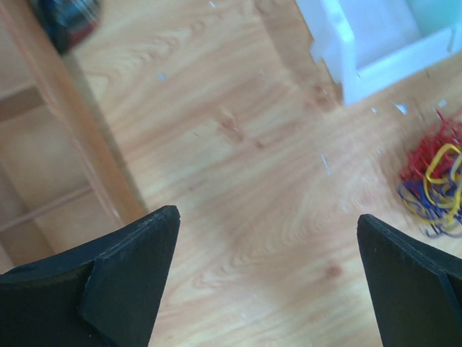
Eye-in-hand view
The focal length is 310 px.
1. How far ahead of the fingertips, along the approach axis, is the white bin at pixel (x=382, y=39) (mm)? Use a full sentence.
The forward offset of the white bin at pixel (x=382, y=39) from the gripper's fingertips along the gripper's pointing direction is 215 millimeters.
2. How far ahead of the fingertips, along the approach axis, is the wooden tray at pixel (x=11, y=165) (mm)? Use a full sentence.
The forward offset of the wooden tray at pixel (x=11, y=165) from the gripper's fingertips along the gripper's pointing direction is 93 millimeters.
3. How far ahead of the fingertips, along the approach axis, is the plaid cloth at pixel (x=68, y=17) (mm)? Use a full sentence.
The forward offset of the plaid cloth at pixel (x=68, y=17) from the gripper's fingertips along the gripper's pointing direction is 185 millimeters.
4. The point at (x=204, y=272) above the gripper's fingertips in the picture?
No.
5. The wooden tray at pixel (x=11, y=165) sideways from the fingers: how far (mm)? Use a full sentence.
The lateral offset of the wooden tray at pixel (x=11, y=165) from the gripper fingertips is 224 millimeters to the left.
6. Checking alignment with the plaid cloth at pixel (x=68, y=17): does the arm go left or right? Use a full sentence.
To line up with the plaid cloth at pixel (x=68, y=17), the gripper must shift left.
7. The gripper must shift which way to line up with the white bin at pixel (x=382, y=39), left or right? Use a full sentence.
With the gripper as reference, the white bin at pixel (x=382, y=39) sits to the right.
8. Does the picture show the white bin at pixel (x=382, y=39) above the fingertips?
Yes.
